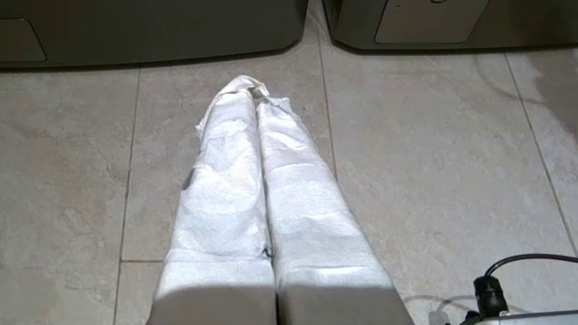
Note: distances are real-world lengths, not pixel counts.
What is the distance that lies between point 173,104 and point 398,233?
1.434 feet

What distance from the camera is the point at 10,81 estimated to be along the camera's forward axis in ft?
3.029

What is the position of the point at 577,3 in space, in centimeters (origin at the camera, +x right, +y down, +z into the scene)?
(46.3, -26.0, 91.1)

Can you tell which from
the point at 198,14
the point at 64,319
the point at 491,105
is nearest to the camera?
the point at 64,319

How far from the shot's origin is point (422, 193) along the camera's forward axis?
0.870 m

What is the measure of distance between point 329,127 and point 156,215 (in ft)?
1.085

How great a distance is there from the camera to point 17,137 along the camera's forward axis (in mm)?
869

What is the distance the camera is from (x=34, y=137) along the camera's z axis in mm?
872

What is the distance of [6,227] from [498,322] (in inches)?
27.58

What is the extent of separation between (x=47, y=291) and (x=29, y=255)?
0.069 meters

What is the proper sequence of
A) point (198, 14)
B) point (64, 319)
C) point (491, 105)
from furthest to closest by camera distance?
point (491, 105), point (198, 14), point (64, 319)

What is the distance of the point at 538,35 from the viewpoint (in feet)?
3.206

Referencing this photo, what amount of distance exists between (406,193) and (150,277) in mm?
421

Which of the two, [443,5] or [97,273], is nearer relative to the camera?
[97,273]

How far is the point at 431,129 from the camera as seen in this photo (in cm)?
93.0

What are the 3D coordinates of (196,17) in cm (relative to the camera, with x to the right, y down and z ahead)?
(-15.5, -24.4, 85.4)

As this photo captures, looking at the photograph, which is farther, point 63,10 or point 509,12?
point 509,12

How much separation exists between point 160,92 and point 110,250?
1.007 feet

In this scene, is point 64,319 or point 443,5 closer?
point 64,319

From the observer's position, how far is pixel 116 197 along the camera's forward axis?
83.0 cm

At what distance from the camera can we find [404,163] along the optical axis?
0.896 metres

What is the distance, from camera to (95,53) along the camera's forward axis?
2.939 ft

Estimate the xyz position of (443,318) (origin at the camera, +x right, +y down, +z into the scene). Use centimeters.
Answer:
(21.0, 21.7, 78.0)
